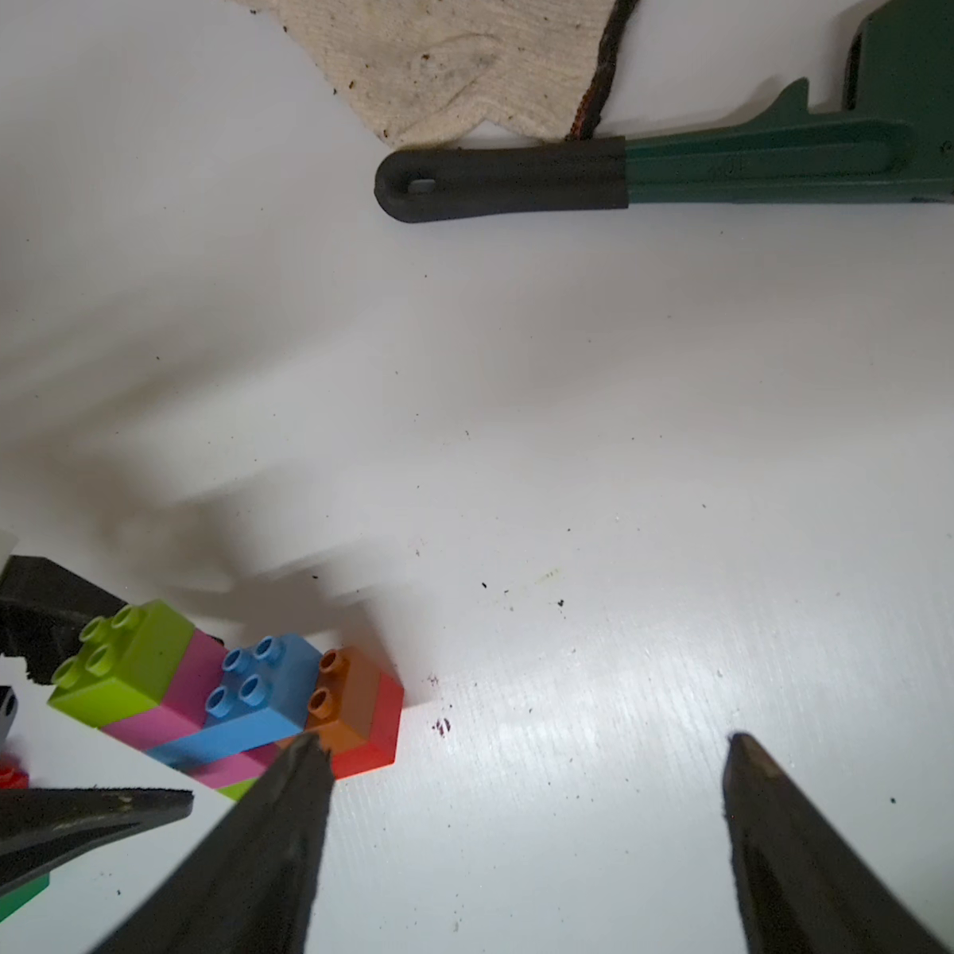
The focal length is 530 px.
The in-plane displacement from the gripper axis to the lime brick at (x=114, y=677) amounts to 142mm to the left and 56mm down.
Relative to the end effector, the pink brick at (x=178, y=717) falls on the left.
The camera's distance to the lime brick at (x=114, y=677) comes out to 186mm.
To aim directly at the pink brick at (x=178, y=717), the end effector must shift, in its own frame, down.
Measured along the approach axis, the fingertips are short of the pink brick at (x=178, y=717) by 75mm.
